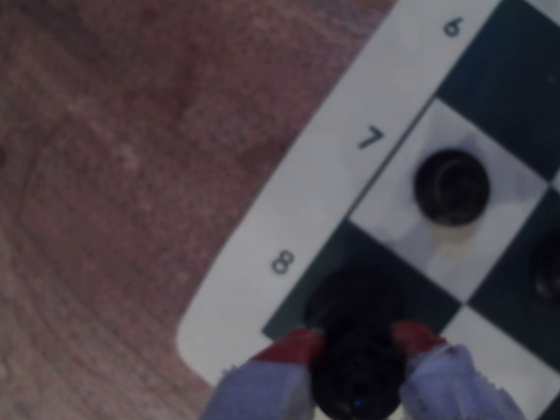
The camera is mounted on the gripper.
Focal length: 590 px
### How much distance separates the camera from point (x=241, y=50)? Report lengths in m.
0.144 m

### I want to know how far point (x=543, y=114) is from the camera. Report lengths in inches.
5.1 in

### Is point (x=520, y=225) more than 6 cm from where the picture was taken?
yep

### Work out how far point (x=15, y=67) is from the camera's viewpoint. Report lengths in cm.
16.0 cm

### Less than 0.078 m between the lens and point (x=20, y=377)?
nope

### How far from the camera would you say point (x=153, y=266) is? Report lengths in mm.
152 mm

